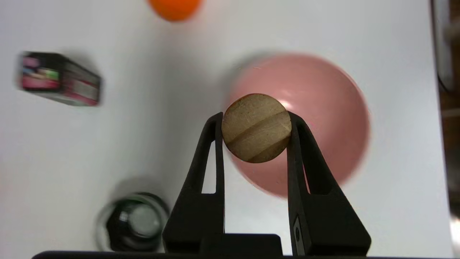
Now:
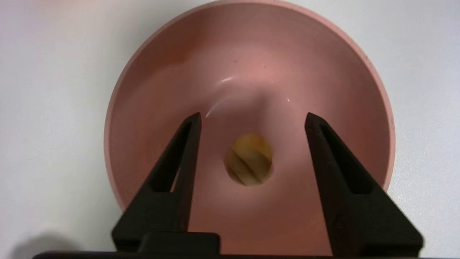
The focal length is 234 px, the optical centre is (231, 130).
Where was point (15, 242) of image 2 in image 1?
[122, 179]
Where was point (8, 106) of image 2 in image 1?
[135, 90]
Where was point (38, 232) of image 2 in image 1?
[138, 174]
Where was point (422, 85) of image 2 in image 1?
[398, 120]
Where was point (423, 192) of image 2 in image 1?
[393, 188]
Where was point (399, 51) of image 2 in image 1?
[385, 98]
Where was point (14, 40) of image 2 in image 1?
[148, 50]
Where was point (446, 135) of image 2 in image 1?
[410, 153]
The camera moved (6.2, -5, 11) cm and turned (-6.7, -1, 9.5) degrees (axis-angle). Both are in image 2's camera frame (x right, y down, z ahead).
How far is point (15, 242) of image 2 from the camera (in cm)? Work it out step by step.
In image 1: (122, 179)
Lens distortion: small
Corrected for the turn = (122, 179) rotated by (6.7, 1, -9.5) degrees = (136, 167)
Disparity in x = 136 - 15 = 121 px
Pixels from centre = 136 - 231 = -95 px
Depth = (focal length · move right - pixels from centre · move ahead) / disparity = (234 · 6.2 - (-95) · 11) / 121 = (1450.8 - (-1045)) / 121 = 2495.8 / 121 = 20.6 cm
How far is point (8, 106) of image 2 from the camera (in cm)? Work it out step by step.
In image 1: (135, 90)
Lens distortion: small
Corrected for the turn = (135, 90) rotated by (6.7, 1, -9.5) degrees = (130, 78)
Disparity in x = 130 - 8 = 122 px
Pixels from centre = 130 - 231 = -101 px
Depth = (focal length · move right - pixels from centre · move ahead) / disparity = (234 · 6.2 - (-101) · 11) / 122 = (1450.8 - (-1111)) / 122 = 2561.8 / 122 = 21.0 cm
